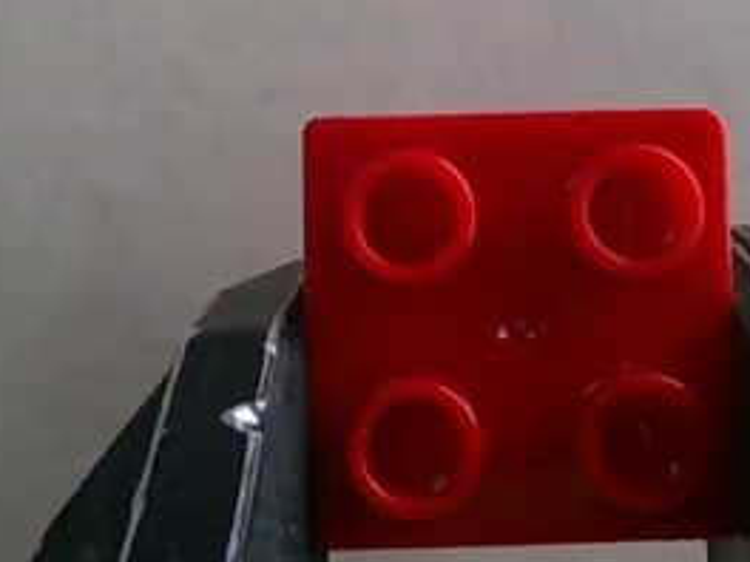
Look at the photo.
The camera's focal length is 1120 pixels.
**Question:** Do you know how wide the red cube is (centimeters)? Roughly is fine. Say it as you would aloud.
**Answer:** three centimetres

